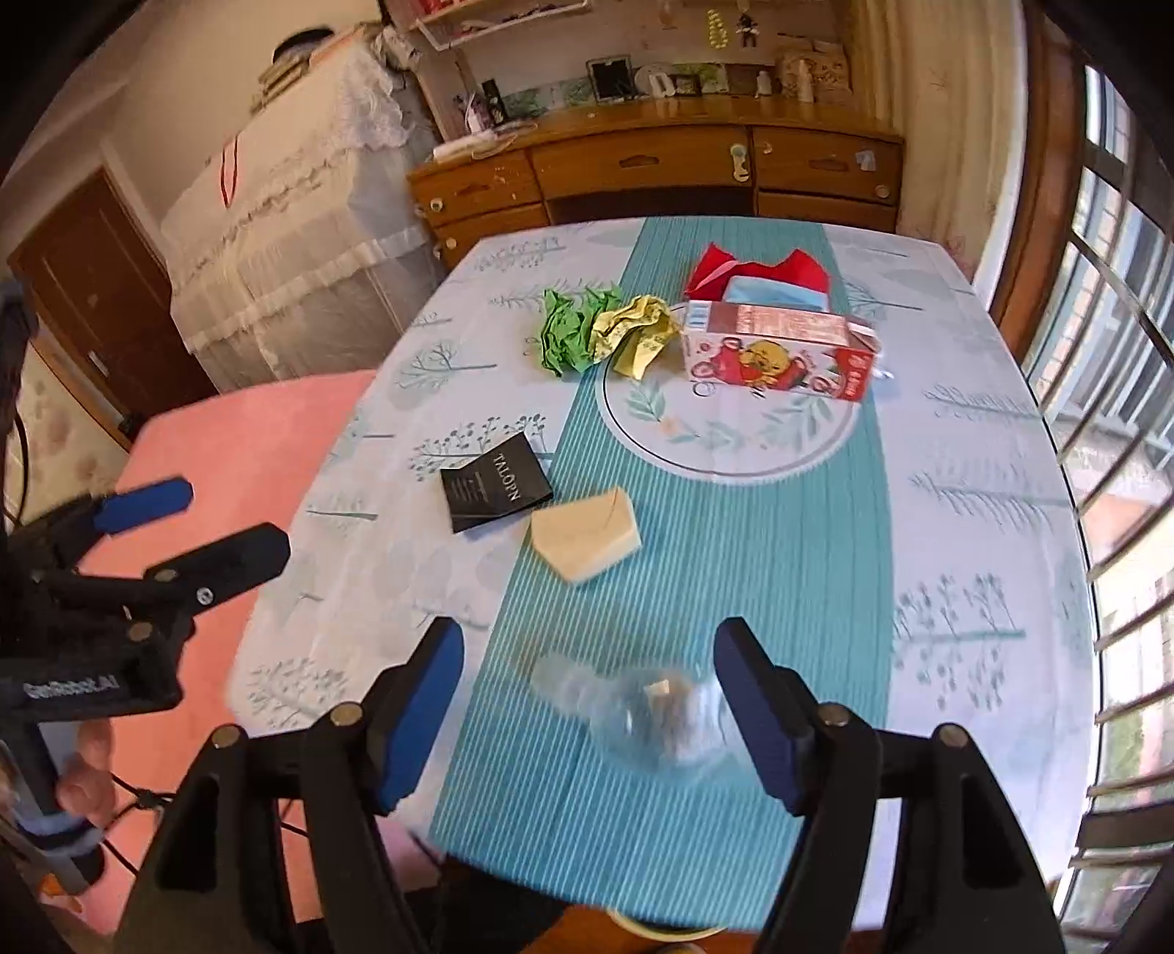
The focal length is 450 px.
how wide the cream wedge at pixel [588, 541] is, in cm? About 6.0 cm, judging by the image.
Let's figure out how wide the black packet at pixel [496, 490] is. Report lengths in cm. Around 7.1 cm, I'd say.
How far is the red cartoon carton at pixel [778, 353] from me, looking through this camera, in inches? About 10.6 in.
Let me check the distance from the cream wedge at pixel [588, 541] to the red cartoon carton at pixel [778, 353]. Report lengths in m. Close to 0.177 m.
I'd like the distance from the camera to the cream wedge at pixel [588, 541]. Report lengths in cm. I'd estimate 24.8 cm.
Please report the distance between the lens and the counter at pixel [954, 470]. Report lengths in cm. That's 23.4 cm.
